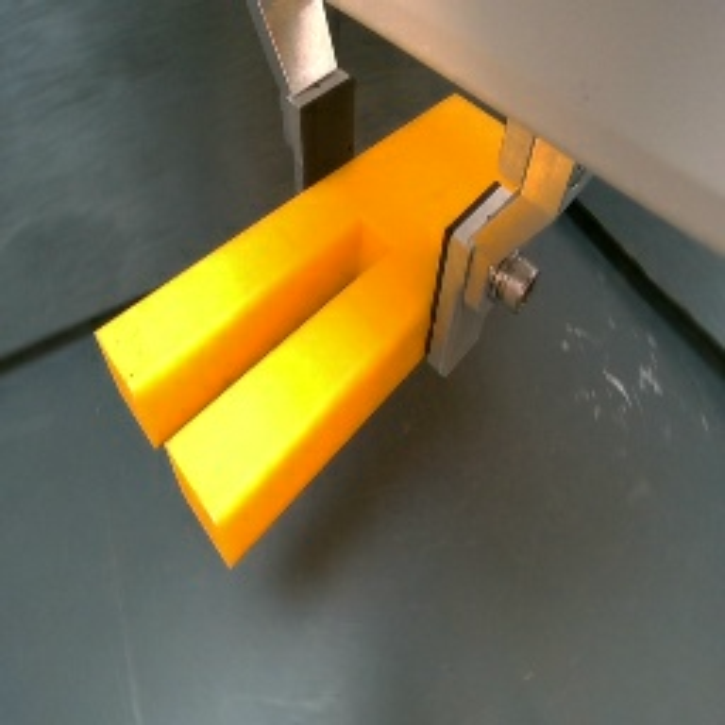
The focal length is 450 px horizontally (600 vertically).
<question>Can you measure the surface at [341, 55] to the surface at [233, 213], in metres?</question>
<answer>0.083</answer>
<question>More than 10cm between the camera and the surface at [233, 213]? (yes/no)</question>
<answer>yes</answer>
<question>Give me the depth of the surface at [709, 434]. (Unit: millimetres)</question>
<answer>183</answer>
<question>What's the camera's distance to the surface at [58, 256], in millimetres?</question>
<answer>199</answer>
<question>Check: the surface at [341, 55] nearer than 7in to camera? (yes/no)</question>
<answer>no</answer>
